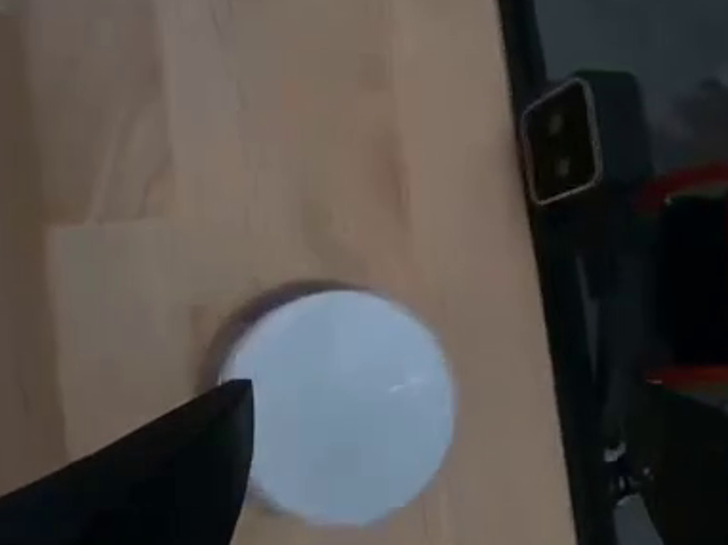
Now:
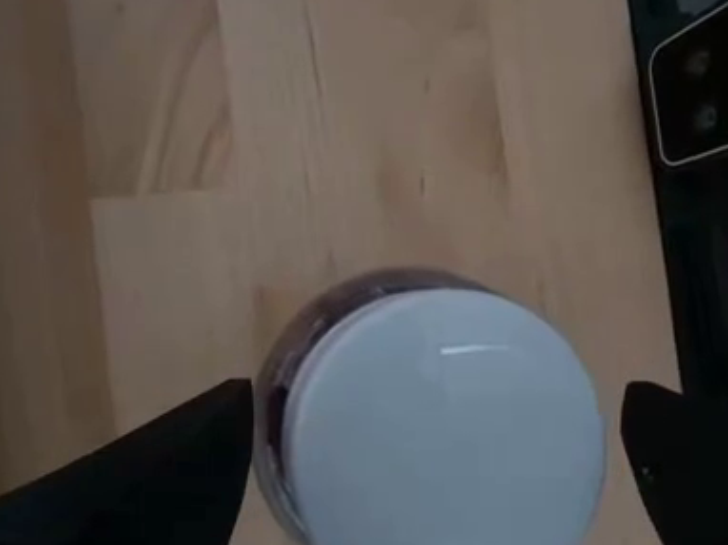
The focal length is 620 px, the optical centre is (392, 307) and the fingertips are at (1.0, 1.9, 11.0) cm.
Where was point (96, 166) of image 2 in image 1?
[51, 195]
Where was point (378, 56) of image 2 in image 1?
[300, 111]
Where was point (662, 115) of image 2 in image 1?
[533, 163]
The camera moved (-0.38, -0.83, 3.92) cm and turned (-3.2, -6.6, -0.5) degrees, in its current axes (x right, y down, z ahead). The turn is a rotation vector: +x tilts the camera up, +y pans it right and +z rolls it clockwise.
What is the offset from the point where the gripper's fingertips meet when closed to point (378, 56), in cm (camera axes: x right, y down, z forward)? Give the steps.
In image 1: (300, 111)
Lens distortion: small
With the camera's turn undone = (300, 111) rotated by (3.2, 6.6, 0.5) degrees = (373, 74)
Disparity in y = 74 − 56 = 18 px
Pixels from centre = 74 − 307 = -233 px
Depth = (focal length × move down − pixels from centre × move ahead) / disparity = (620 × (-0.83) − (-233) × 3.92) / 18 = (-514.6 − (-913.36)) / 18 = 398.76 / 18 = 22.2 cm
Right of the camera = (x − centre x) × depth / focal length = (378 − 392) × 22.2 / 620 = -0.5 cm
Down from the camera = (y − centre y) × depth / focal length = (56 − 307) × 22.2 / 620 = -9.0 cm
From the fingertips = (right, down, depth) − fingertips = (-0.5, -9.0, 22.2) − (1.0, 1.9, 11.0) = (-1.5, -10.9, 11.2) cm
Between the fingers? no
